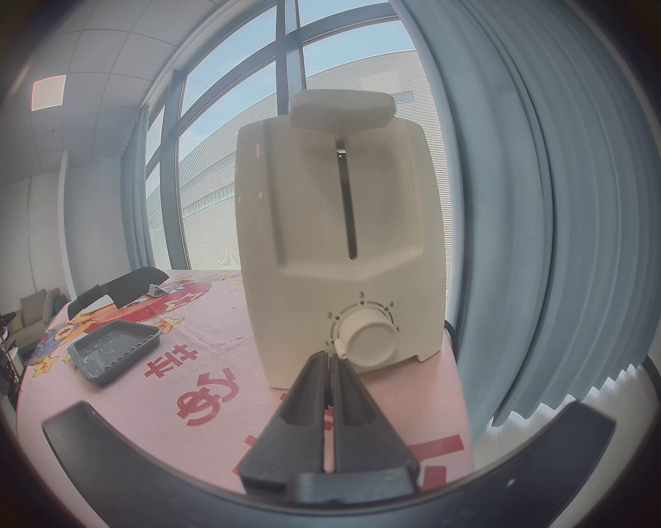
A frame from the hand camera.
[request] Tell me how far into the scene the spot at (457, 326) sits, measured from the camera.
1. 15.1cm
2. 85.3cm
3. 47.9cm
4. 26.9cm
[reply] 3
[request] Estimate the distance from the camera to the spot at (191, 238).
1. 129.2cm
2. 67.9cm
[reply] 1
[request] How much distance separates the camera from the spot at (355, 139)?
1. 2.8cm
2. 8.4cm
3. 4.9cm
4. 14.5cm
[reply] 2
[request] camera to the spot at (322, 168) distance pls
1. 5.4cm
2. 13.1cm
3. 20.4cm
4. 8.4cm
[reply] 4
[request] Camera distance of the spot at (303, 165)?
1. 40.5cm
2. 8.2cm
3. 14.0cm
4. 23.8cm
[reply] 2
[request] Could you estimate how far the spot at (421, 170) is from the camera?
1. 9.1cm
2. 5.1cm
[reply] 1
